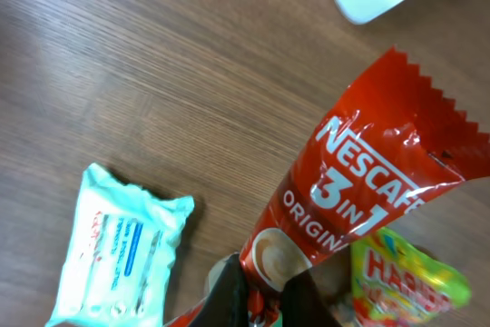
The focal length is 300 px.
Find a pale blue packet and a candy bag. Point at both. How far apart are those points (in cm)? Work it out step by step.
Pale blue packet: at (128, 223), depth ≈ 21.3 cm
Candy bag: at (408, 287), depth ≈ 24.2 cm
Offset in the image plane ≈ 22.5 cm
Depth offset = 24.2 - 21.3 = 2.9 cm
Straight-line distance = sqrt(offset in the image plane^2 + depth offset^2) = sqrt(22.5^2 + 2.9^2) = 22.7 cm
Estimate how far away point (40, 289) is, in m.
0.23
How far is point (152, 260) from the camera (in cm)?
22.5
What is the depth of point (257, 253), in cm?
8.4
